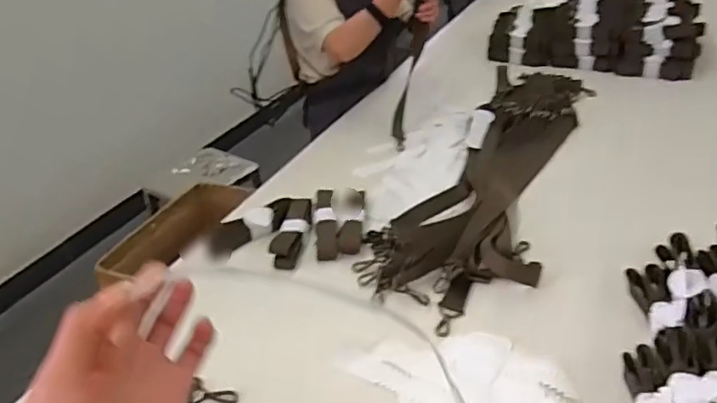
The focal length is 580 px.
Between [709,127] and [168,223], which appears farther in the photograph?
[168,223]

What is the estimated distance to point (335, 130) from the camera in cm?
148.8

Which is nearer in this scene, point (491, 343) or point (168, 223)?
point (491, 343)

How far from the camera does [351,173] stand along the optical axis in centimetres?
128.8

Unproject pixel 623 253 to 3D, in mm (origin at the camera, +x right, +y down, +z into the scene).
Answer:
(429, 85, 943)

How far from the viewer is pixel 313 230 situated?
3.526 feet

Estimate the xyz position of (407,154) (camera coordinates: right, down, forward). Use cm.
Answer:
(11.2, -10.8, 133.3)

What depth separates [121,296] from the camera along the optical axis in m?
0.316

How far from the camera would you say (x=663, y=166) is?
1221mm

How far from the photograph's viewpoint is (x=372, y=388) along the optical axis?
0.775 m

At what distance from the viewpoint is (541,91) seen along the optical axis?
149.9 centimetres

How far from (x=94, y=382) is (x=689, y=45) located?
69.94 inches

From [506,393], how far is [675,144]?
33.51 inches

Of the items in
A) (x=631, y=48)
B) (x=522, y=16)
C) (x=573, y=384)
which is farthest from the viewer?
(x=522, y=16)

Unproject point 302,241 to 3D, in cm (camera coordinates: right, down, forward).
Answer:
(-10.3, 7.3, 105.8)

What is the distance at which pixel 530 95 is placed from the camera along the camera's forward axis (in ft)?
4.865

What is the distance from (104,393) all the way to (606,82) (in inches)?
64.55

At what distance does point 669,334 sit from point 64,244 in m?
2.538

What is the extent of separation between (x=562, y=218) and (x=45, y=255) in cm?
229.2

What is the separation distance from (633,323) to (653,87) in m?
1.005

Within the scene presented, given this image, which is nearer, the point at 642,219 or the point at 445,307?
the point at 445,307

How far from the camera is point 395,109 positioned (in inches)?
58.62

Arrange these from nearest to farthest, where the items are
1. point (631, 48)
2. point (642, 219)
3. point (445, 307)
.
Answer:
1. point (445, 307)
2. point (642, 219)
3. point (631, 48)
